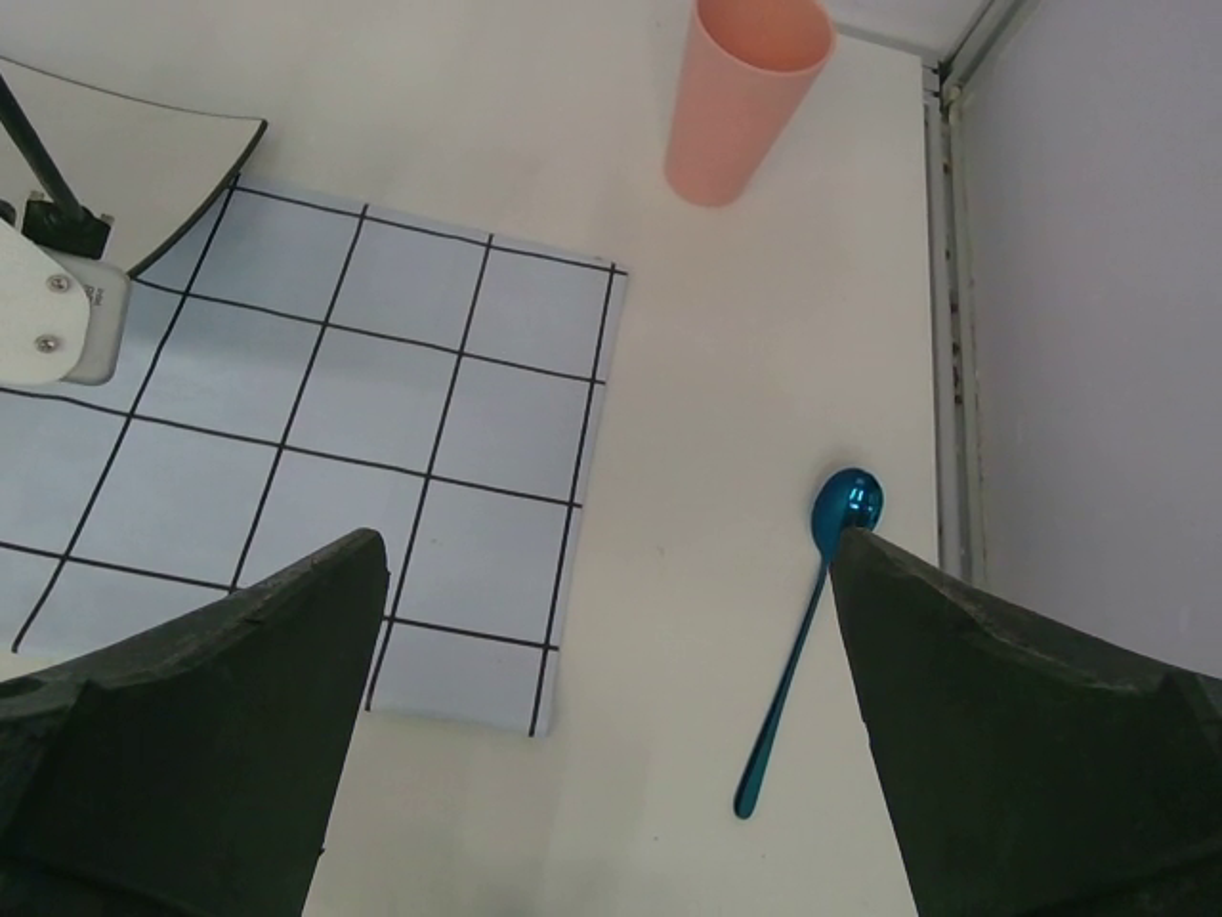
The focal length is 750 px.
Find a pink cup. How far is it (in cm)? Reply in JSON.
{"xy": [722, 128], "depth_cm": 46.7}
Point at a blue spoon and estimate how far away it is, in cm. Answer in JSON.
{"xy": [850, 497], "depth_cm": 43.5}
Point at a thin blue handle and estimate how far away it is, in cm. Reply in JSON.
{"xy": [757, 765], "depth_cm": 39.7}
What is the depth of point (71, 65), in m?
0.48
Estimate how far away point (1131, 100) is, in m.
0.46
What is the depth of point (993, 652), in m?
0.09
